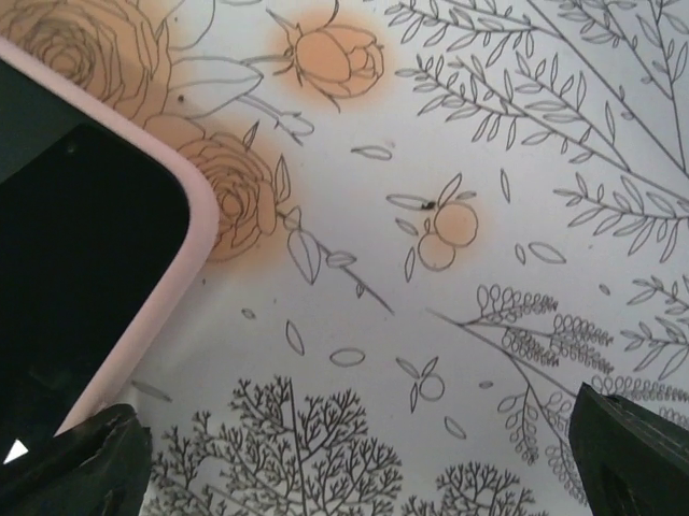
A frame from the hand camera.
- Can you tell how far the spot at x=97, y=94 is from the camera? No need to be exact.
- The spot at x=97, y=94 sits about 0.10 m away.
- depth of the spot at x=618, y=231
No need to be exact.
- I'd estimate 0.10 m.
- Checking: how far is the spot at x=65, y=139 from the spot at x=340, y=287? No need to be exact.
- approx 0.06 m
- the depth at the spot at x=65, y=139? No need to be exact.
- 0.09 m.
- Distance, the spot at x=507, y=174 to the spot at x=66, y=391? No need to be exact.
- 0.10 m
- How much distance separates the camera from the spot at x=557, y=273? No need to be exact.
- Close to 0.10 m.
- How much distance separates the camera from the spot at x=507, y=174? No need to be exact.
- I'd estimate 0.10 m.
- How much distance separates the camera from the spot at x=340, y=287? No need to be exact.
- About 0.10 m from the camera.
